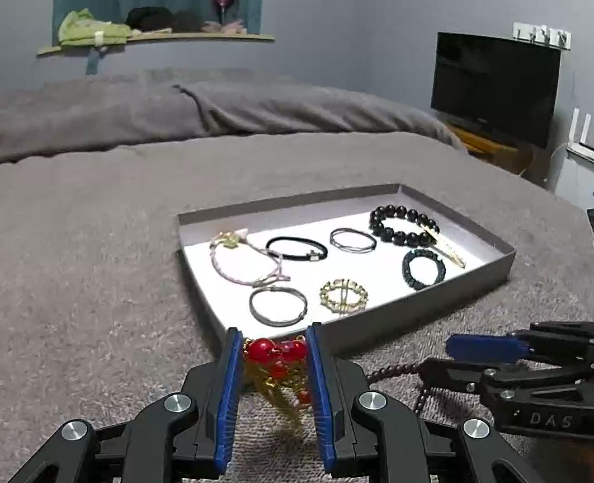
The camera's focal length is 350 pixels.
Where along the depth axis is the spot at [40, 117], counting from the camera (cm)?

62.8 centimetres

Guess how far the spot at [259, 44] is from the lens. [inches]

84.9 inches

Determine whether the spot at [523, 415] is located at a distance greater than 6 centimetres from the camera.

Yes

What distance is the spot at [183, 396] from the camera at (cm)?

7.8 centimetres

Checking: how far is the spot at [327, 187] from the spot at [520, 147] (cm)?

130.6 centimetres

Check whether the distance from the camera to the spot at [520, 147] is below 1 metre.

No

